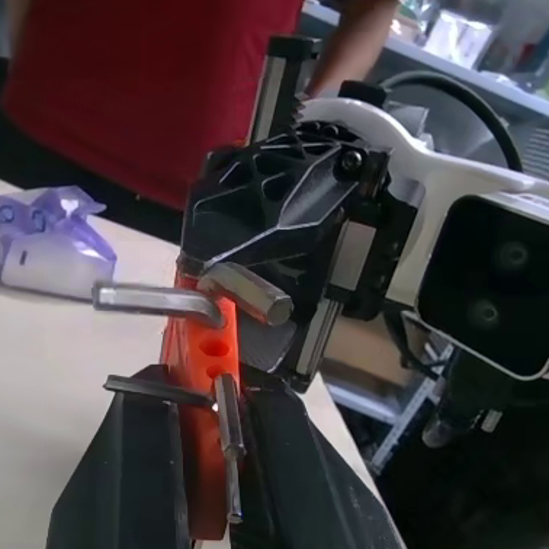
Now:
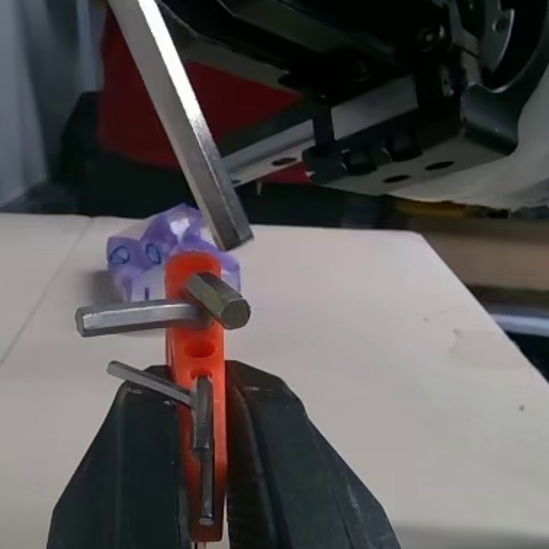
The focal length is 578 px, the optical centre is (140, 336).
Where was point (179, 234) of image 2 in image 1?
[68, 211]
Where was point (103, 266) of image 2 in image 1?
out of view
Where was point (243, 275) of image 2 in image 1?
[118, 266]
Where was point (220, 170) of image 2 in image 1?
moved
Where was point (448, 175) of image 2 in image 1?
moved
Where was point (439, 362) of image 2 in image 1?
hidden
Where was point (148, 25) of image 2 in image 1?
moved
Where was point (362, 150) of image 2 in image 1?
moved
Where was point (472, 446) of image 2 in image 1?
hidden
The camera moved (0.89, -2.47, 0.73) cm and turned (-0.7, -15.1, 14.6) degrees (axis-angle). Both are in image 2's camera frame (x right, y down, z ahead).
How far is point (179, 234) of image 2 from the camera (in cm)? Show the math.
Same point in image 1: (68, 211)
Lens distortion: small
Without the rotation = (68, 211) rotated by (0.7, 15.1, -14.6) degrees = (189, 207)
Parallax in y = 207 − 234 = -27 px
Pixels from centre = 207 − 336 = -129 px
Depth = (focal length × move down − pixels from centre × move ahead) / parallax = (578 × (-2.47) − (-129) × 0.73) / (-27) = (-1427.66 − (-94.17)) / (-27) = -1333.49 / (-27) = 49.4 cm
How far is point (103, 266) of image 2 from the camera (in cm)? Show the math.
Same point in image 1: out of view, so can't triangulate
Depth ≈ 57.1 cm
